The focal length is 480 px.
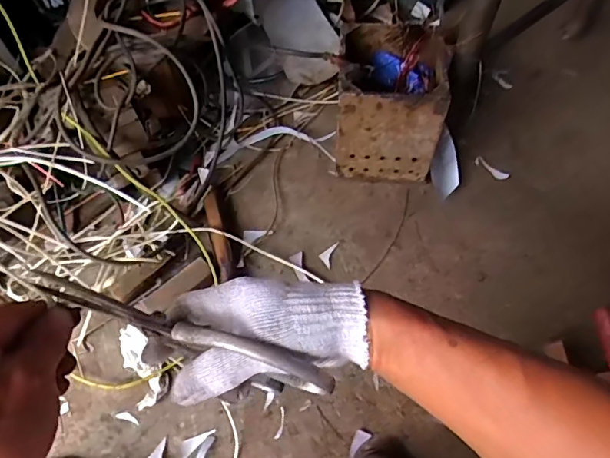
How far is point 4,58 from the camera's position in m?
1.00

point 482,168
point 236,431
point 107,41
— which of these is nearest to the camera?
point 236,431

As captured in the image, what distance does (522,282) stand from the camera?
2.976 feet

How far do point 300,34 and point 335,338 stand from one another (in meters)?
0.95

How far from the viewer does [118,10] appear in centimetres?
90.9

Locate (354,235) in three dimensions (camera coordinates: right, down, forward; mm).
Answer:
(99, 13, 966)

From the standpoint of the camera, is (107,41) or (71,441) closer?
(71,441)

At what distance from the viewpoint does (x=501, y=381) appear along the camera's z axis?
29.9cm

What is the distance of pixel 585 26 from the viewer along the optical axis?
49.89 inches

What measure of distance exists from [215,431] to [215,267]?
0.910ft

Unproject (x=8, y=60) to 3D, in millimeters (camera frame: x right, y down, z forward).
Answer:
(-616, -350, 1005)

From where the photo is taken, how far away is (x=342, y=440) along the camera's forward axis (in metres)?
0.76

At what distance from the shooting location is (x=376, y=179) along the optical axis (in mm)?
1001

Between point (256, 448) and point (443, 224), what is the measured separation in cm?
53.0

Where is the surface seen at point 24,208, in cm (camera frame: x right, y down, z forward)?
(-51.2, -3.7, 88.1)

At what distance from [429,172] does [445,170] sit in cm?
6.0

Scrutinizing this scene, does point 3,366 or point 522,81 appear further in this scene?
point 522,81

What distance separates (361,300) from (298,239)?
640mm

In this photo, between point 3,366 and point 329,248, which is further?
point 329,248

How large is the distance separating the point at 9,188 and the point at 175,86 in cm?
38.4

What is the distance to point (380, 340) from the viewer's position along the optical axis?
31.8 cm

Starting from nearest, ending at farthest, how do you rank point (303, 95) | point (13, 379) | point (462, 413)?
1. point (13, 379)
2. point (462, 413)
3. point (303, 95)

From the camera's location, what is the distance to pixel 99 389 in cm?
81.1
